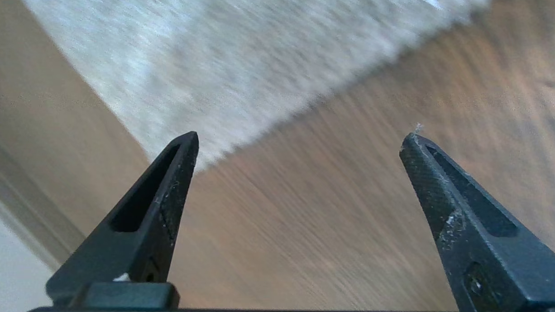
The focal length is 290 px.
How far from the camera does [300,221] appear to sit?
0.779 feet

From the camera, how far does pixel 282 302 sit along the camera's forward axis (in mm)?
327

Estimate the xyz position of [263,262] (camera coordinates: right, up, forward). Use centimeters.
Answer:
(-1.5, -11.1, 30.4)

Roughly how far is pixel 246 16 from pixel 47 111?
0.354 meters

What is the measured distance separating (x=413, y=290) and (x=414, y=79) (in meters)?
0.159

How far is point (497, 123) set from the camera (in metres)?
0.131

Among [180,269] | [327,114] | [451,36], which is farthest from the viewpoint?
[180,269]

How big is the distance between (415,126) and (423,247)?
0.286ft

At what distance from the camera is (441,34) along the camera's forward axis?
12.3 cm

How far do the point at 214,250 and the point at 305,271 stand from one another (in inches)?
4.94

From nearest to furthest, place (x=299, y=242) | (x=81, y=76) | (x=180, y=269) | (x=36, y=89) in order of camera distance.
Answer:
(x=299, y=242), (x=81, y=76), (x=36, y=89), (x=180, y=269)

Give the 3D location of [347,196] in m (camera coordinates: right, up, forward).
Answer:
(0.048, -0.028, 0.199)

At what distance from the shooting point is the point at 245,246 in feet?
0.994

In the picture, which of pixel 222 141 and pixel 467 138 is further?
pixel 222 141

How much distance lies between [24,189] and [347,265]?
595 mm

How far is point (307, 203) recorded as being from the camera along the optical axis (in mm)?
222

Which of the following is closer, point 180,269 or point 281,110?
point 281,110

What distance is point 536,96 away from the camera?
119 millimetres

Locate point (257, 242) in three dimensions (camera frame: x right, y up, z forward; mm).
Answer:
(-20, -86, 288)

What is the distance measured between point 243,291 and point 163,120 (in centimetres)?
23.9

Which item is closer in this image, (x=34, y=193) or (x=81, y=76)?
(x=81, y=76)

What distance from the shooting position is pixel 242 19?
159 mm

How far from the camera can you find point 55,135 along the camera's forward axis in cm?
40.3
